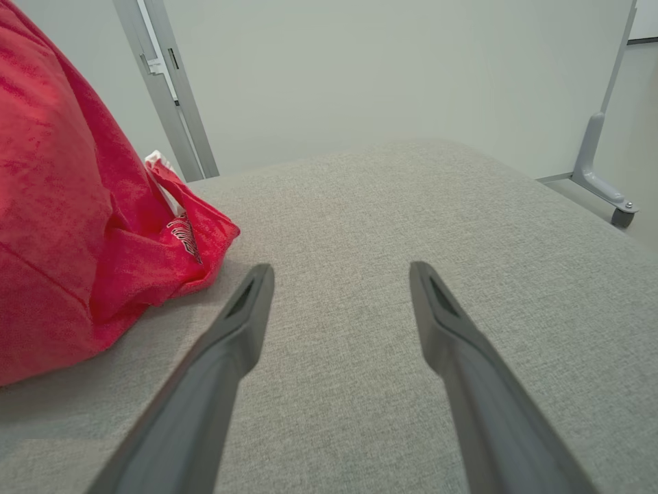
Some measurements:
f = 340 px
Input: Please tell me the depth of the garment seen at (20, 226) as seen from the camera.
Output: Looks like 5.6 in.
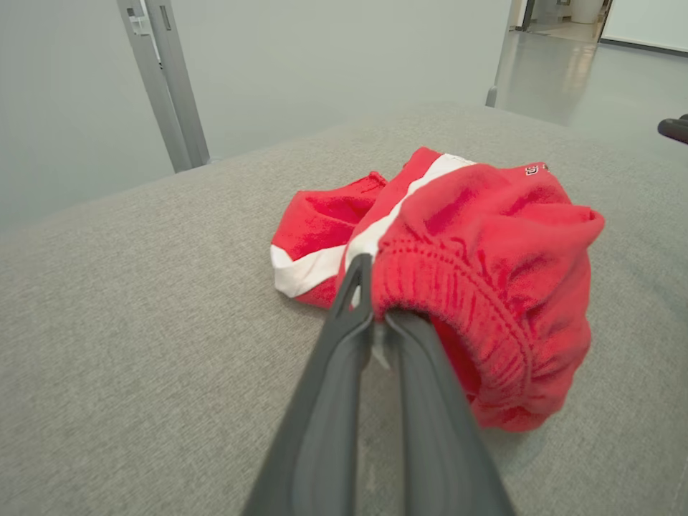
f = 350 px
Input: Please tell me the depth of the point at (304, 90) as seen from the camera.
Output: Looks like 29.5 in.
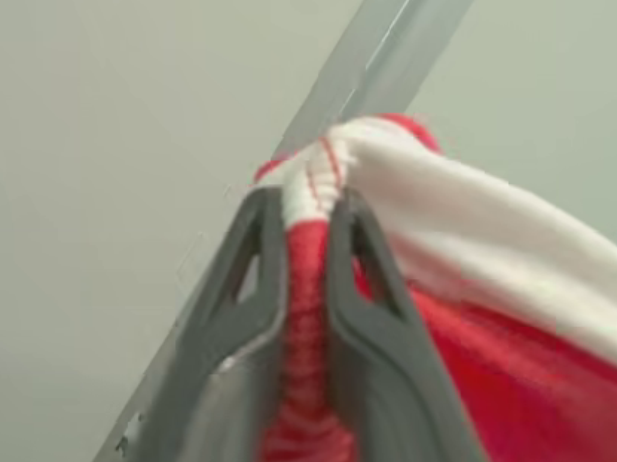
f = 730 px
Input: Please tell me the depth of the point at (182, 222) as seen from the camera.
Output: Looks like 18.6 in.
